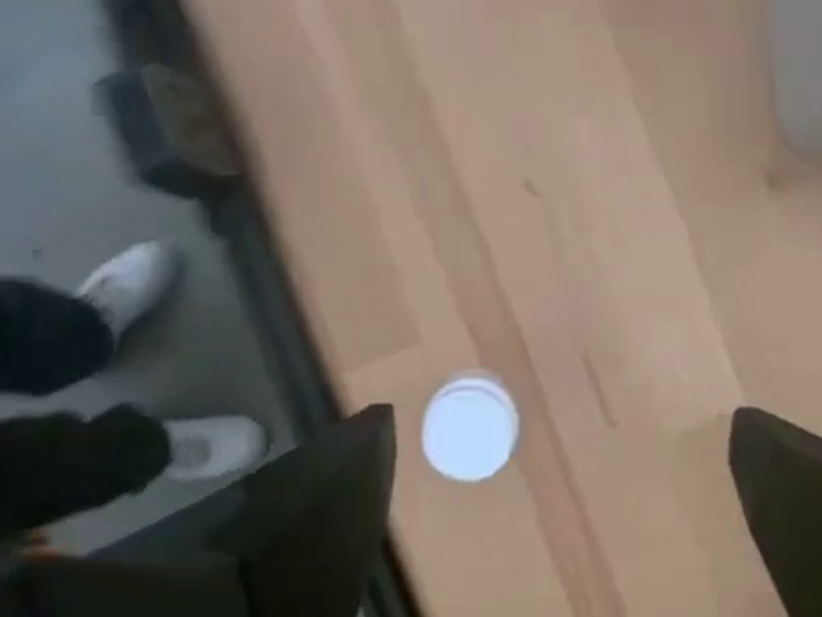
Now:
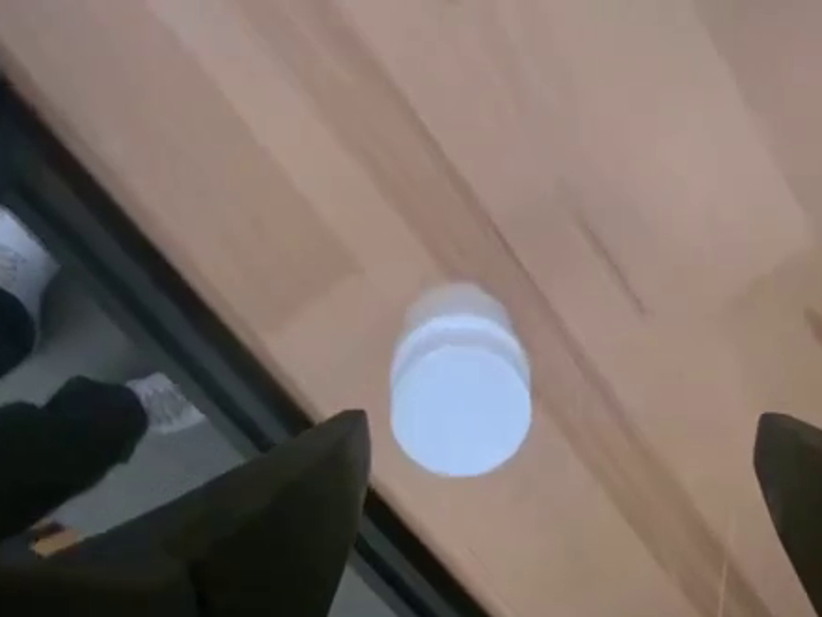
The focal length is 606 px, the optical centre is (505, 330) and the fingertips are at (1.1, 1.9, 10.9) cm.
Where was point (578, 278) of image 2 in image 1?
[570, 387]
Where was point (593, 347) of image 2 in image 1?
[568, 441]
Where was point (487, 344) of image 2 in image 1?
[495, 394]
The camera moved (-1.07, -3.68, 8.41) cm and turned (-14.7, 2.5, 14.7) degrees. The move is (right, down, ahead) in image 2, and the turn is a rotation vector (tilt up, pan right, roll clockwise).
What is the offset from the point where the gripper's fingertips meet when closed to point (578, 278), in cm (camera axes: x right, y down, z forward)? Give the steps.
Match in image 1: (570, 387)
Lens distortion: small
Corrected for the turn = (570, 387) rotated by (14.7, -2.5, -14.7) degrees = (536, 217)
Parallax in y = 217 - 278 = -61 px
Pixels from centre = 217 - 330 = -113 px
Depth = (focal length · move down - pixels from centre · move ahead) / parallax = (606 · (-3.68) - (-113) · 8.41) / (-61) = (-2230.08 - (-950.33)) / (-61) = -1279.75 / (-61) = 21.0 cm
Right of the camera = (x - centre x) · depth / focal length = (578 - 505) · 21.0 / 606 = 2.5 cm
Down from the camera = (y - centre y) · depth / focal length = (278 - 330) · 21.0 / 606 = -1.8 cm
From the fingertips = (right, down, depth) - fingertips = (2.5, -1.8, 21.0) - (1.1, 1.9, 10.9) = (1.4, -3.7, 10.1) cm
Between the fingers? no
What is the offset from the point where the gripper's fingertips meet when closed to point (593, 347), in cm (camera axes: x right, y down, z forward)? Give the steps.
Match in image 1: (568, 441)
Lens distortion: small
Corrected for the turn = (568, 441) rotated by (14.7, -2.5, -14.7) degrees = (547, 270)
Parallax in y = 270 - 347 = -77 px
Pixels from centre = 270 - 330 = -60 px
Depth = (focal length · move down - pixels from centre · move ahead) / parallax = (606 · (-3.68) - (-60) · 8.41) / (-77) = (-2230.08 - (-504.6)) / (-77) = -1725.48 / (-77) = 22.4 cm
Right of the camera = (x - centre x) · depth / focal length = (593 - 505) · 22.4 / 606 = 3.3 cm
Down from the camera = (y - centre y) · depth / focal length = (347 - 330) · 22.4 / 606 = 0.6 cm
From the fingertips = (right, down, depth) - fingertips = (3.3, 0.6, 22.4) - (1.1, 1.9, 10.9) = (2.2, -1.3, 11.5) cm
Between the fingers? no
